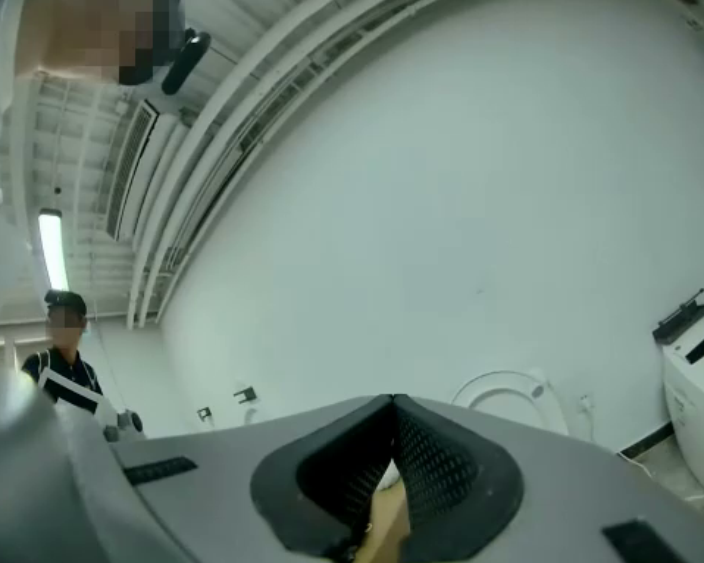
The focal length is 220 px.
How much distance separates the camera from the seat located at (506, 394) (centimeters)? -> 50.5 cm
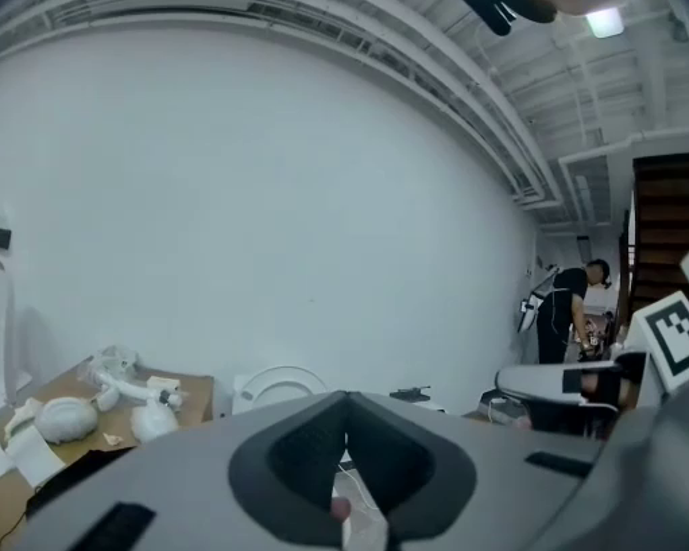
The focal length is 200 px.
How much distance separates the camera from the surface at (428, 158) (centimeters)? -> 124.8 cm
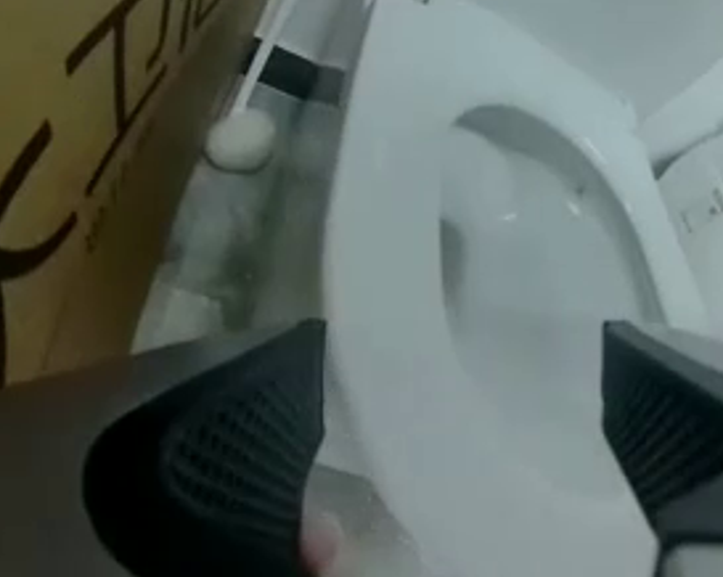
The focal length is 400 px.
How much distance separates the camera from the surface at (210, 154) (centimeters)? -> 55.1 cm
